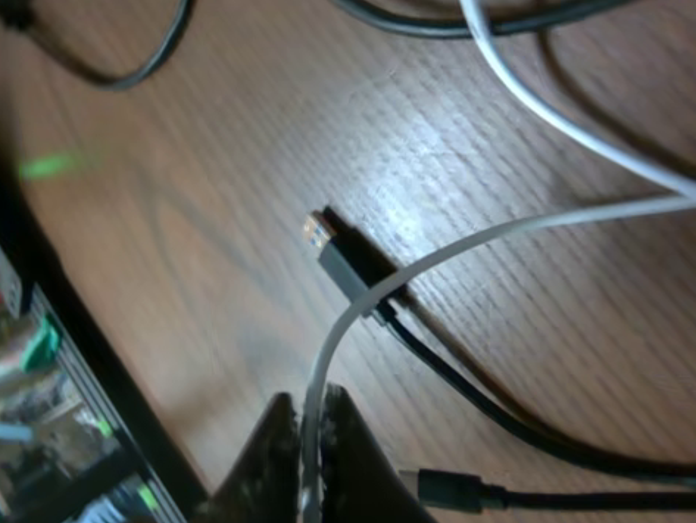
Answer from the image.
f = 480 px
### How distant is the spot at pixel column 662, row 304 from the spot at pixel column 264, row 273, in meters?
approximately 0.137 m

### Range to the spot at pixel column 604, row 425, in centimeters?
approximately 13.8 cm

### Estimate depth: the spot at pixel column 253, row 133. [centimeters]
approximately 17.5 cm

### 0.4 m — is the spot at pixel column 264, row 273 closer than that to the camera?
yes

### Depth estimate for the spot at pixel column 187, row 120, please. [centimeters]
approximately 19.5 cm

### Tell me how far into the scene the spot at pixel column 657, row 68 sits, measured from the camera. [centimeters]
approximately 10.3 cm

